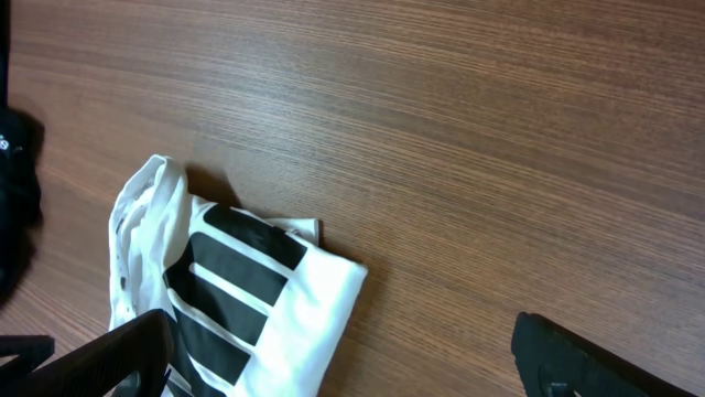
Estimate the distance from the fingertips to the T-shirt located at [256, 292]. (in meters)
0.18

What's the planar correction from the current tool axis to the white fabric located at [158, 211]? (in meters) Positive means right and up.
(-0.15, -0.06)

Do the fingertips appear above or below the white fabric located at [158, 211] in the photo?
below

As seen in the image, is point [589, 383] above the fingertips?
no

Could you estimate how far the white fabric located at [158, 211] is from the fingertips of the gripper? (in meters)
0.24

